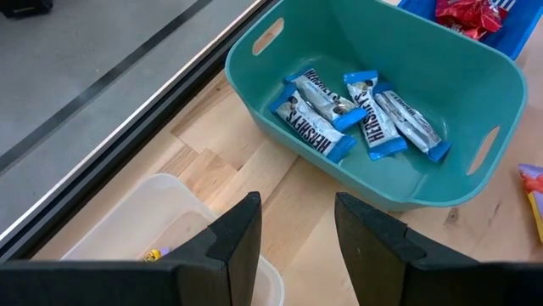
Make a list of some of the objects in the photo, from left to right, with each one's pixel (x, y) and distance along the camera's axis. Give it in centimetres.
black object: [29, 235], 23.4 cm
clear plastic bin: [160, 212], 24.8 cm
purple yellow snack package: [315, 130], 25.8 cm
purple yellow snack package: [343, 113], 26.1 cm
purple yellow snack package: [381, 135], 25.2 cm
purple yellow snack package: [412, 124], 25.0 cm
teal plastic bin: [473, 95], 23.2 cm
red candy bag: [473, 19], 30.0 cm
blue plastic bin: [523, 15], 27.9 cm

